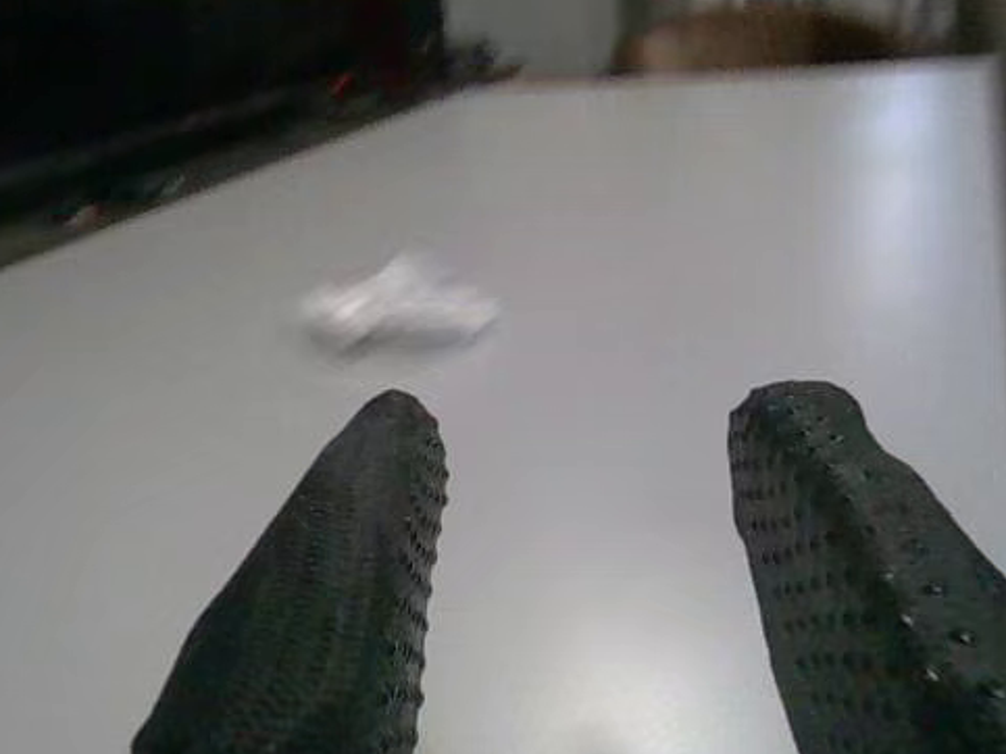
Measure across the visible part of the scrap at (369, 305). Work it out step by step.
Real span ≈ 10.3 cm
Endpoints: (298, 311), (489, 296)
Apparent span = √((489 − 298)² + (311 − 296)²) = 192 px
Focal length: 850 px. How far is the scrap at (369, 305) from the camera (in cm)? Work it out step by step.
Distance from the camera = focal length × real span ÷ apparent span = 850 × 10.3 ÷ 192 = 45.6 cm
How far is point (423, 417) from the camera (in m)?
0.10
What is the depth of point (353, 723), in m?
0.06
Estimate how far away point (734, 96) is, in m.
0.90
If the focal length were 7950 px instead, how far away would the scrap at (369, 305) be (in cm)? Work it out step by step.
Distance from the camera = focal length × real span ÷ apparent span = 7950 × 10.3 ÷ 192 = 426.5 cm
